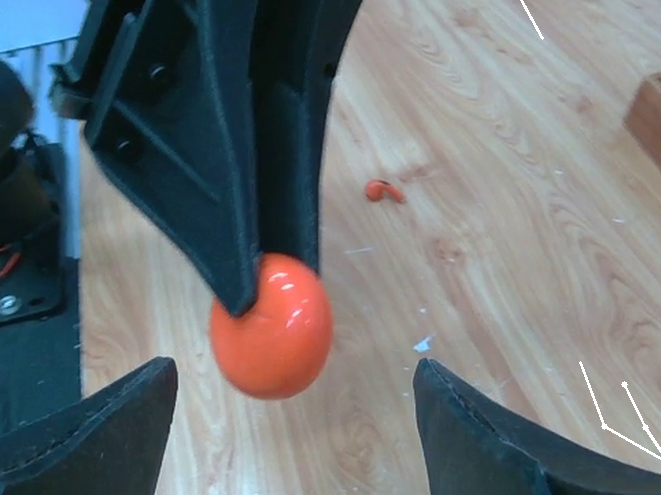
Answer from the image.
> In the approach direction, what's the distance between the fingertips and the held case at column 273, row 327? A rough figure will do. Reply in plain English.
Estimated 2 centimeters.
